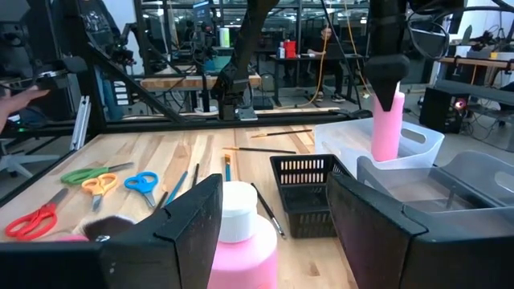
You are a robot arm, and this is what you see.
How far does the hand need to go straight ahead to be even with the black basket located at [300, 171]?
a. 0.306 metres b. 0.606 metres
a.
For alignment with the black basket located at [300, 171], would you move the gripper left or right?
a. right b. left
a.
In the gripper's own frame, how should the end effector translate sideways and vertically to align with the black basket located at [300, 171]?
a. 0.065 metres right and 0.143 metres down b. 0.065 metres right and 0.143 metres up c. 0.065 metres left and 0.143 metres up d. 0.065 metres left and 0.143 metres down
a.
